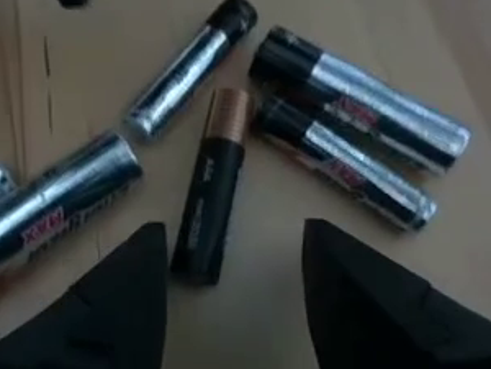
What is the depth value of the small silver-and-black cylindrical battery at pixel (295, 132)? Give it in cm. Looks like 11.9cm.
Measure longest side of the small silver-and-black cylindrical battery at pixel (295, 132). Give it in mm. My estimate is 43mm.
